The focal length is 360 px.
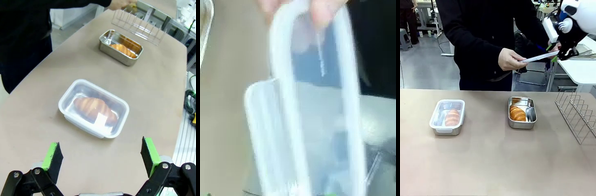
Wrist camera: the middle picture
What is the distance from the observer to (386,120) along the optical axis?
215.3cm

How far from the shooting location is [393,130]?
2.228 metres

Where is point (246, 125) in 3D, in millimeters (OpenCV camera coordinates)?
(-75, 41, 518)

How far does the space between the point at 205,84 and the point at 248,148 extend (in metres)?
0.124

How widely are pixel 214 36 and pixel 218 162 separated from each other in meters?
0.179

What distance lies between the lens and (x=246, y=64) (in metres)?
0.501

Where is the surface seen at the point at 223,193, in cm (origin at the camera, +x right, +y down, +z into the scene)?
(-11.0, 14.4, 51.2)

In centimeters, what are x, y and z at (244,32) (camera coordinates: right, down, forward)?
(-7.4, -9.2, 49.0)

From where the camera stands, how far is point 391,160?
2280 mm

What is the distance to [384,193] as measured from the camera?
2320mm

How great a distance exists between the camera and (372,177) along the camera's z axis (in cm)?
217.6

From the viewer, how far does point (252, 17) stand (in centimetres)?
49.4

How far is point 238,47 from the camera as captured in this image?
1.600ft

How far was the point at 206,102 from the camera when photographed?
0.471 meters
